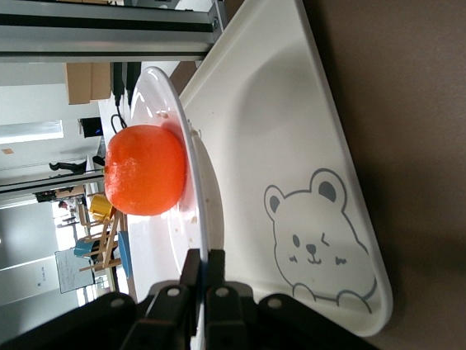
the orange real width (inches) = 2.2
